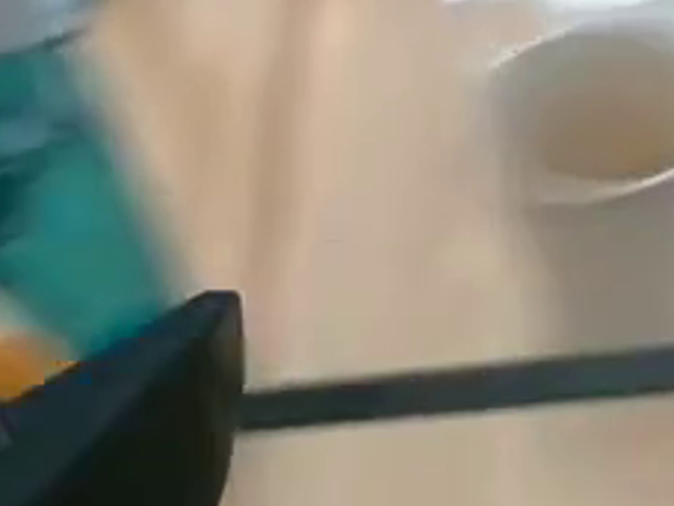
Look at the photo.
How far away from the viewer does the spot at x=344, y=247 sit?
47.8 centimeters
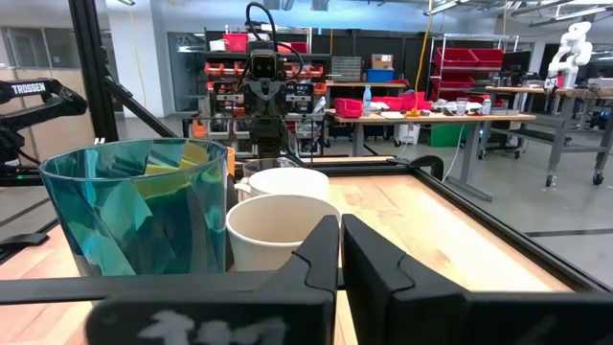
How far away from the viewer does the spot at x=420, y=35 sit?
475.0 centimeters
